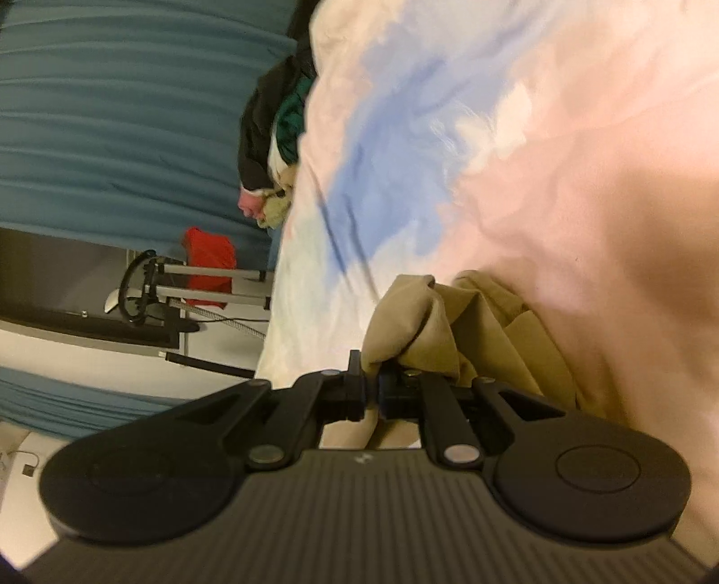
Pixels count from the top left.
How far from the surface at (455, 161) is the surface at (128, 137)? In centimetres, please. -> approximately 155.3 cm
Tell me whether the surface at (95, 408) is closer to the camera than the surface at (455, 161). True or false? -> false
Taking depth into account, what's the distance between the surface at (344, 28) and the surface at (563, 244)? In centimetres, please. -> approximately 47.6 cm
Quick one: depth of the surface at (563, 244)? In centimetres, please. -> approximately 15.2 cm
